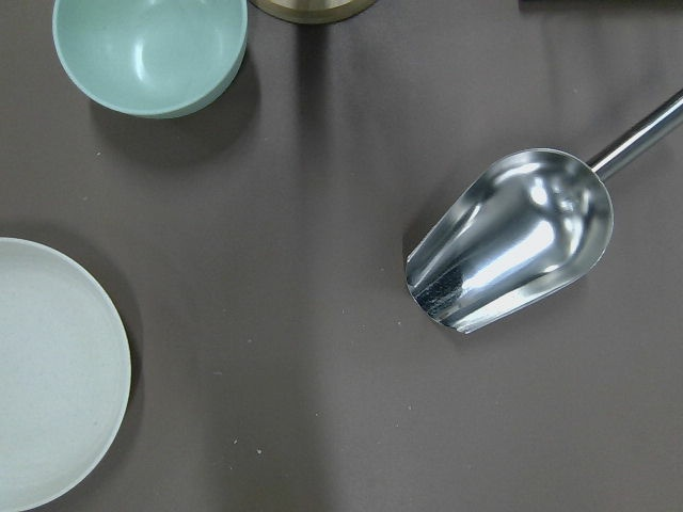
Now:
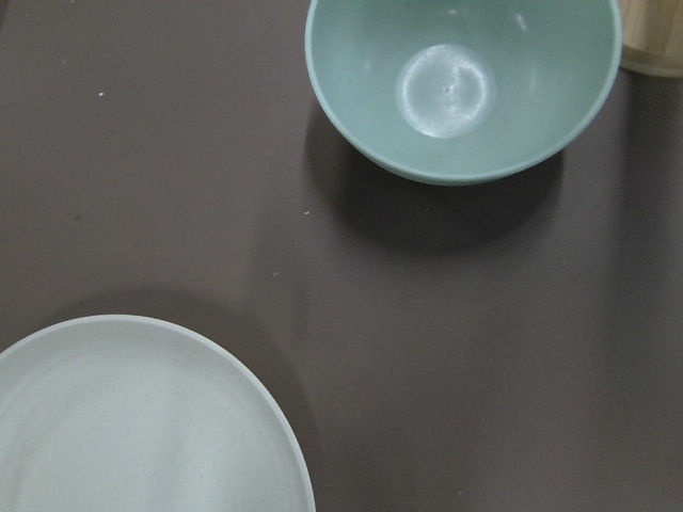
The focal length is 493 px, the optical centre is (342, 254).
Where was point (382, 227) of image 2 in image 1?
[149, 155]
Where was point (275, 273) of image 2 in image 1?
[84, 198]
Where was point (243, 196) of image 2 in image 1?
[53, 151]
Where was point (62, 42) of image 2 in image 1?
out of view
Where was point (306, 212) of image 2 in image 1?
[98, 155]
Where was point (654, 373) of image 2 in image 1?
[326, 215]
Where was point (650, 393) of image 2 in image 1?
[325, 227]
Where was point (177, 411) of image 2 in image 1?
[35, 299]
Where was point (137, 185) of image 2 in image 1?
out of view
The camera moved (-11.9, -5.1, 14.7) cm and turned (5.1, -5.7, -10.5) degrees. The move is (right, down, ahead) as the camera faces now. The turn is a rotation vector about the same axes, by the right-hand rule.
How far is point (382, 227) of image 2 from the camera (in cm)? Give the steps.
In image 1: (149, 155)
Lens distortion: small
Without the rotation = (149, 155) rotated by (-5.1, 5.7, 10.5) degrees = (222, 175)
Disparity in x = 222 − 382 = -160 px
Pixels from centre = 222 − 342 = -120 px
Depth = (focal length × move right − pixels from centre × move ahead) / disparity = (493 × (-11.9) − (-120) × 14.7) / (-160) = (-5866.7 − (-1764)) / (-160) = -4102.7 / (-160) = 25.6 cm
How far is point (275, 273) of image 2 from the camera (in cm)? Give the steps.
In image 1: (84, 198)
Lens distortion: small
Without the rotation = (84, 198) rotated by (-5.1, 5.7, 10.5) degrees = (155, 204)
Disparity in x = 155 − 275 = -120 px
Pixels from centre = 155 − 342 = -187 px
Depth = (focal length × move right − pixels from centre × move ahead) / disparity = (493 × (-11.9) − (-187) × 14.7) / (-120) = (-5866.7 − (-2748.9)) / (-120) = -3117.8 / (-120) = 26.0 cm
